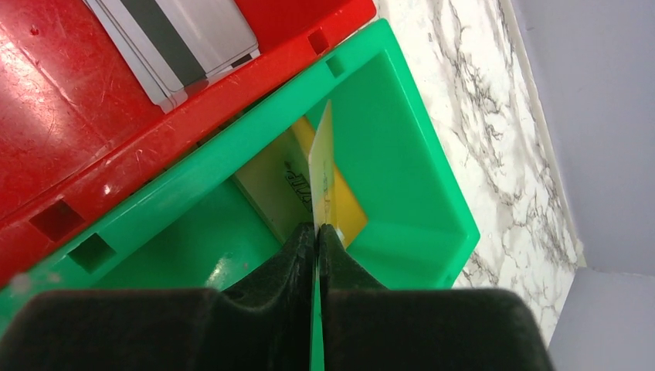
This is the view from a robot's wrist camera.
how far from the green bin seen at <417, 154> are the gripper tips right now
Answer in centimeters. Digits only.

5.7

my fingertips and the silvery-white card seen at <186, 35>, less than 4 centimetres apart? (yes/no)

No.

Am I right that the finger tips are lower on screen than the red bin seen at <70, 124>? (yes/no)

Yes.

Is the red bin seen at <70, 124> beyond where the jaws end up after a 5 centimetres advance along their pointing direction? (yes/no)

No.

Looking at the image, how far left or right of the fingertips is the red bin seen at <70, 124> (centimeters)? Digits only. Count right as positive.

-9.7

